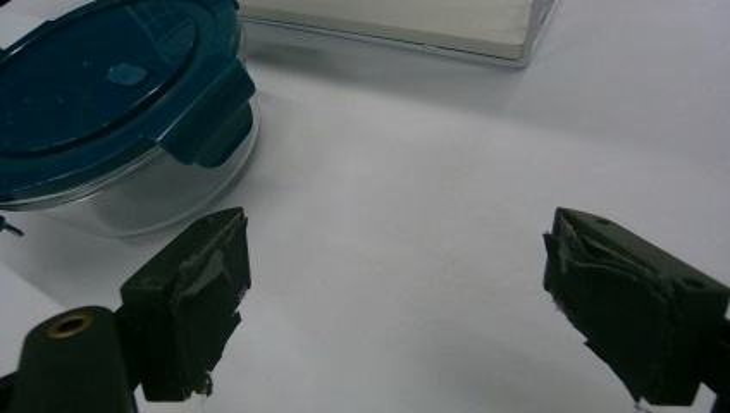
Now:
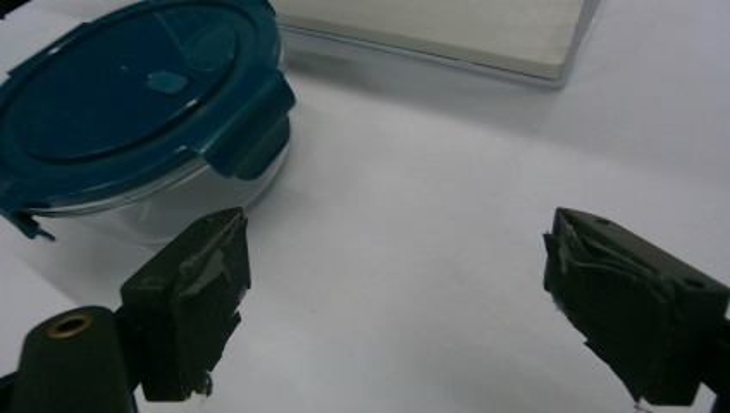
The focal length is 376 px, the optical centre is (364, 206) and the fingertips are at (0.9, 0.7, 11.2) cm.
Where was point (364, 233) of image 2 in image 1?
[333, 218]
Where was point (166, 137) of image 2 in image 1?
[126, 127]
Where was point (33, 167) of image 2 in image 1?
out of view
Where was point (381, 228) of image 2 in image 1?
[351, 212]
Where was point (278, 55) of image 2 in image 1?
[236, 44]
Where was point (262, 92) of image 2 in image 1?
[218, 79]
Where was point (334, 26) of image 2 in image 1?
[302, 17]
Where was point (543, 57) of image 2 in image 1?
[504, 38]
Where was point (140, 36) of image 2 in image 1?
[99, 31]
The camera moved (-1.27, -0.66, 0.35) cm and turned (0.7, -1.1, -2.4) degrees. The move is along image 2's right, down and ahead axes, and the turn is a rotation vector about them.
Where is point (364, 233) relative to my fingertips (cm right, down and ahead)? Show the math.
Match in image 1: (333, 218)
Lens distortion: small
Corrected for the turn = (333, 218) rotated by (-0.7, 1.1, 2.4) degrees = (340, 221)
Shift in x = 340 − 364 = -24 px
Pixels from centre = 340 − 364 = -24 px
Depth = (focal length × move right − pixels from centre × move ahead) / shift = (376 × (-1.27) − (-24) × 0.35) / (-24) = (-477.52 − (-8.4)) / (-24) = -469.12 / (-24) = 19.5 cm
Right of the camera = (x − centre x) × depth / focal length = (364 − 364) × 19.5 / 376 = 0.0 cm
Down from the camera = (y − centre y) × depth / focal length = (233 − 206) × 19.5 / 376 = 1.4 cm
Offset = (right, down, depth) − fingertips = (0.0, 1.4, 19.5) − (0.9, 0.7, 11.2) = (-0.9, 0.7, 8.3) cm
Is that point where the fingertips would close? no
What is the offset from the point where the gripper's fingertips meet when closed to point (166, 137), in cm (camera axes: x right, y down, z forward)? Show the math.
Match in image 1: (126, 127)
Lens distortion: small
Corrected for the turn = (126, 127) rotated by (-0.7, 1.1, 2.4) degrees = (140, 123)
Shift in x = 140 − 166 = -26 px
Pixels from centre = 140 − 364 = -224 px
Depth = (focal length × move right − pixels from centre × move ahead) / shift = (376 × (-1.27) − (-224) × 0.35) / (-26) = (-477.52 − (-78.4)) / (-26) = -399.12 / (-26) = 15.4 cm
Right of the camera = (x − centre x) × depth / focal length = (166 − 364) × 15.4 / 376 = -8.1 cm
Down from the camera = (y − centre y) × depth / focal length = (137 − 206) × 15.4 / 376 = -2.8 cm
Offset = (right, down, depth) − fingertips = (-8.1, -2.8, 15.4) − (0.9, 0.7, 11.2) = (-9.0, -3.5, 4.2) cm
Is that point where the fingertips would close? no
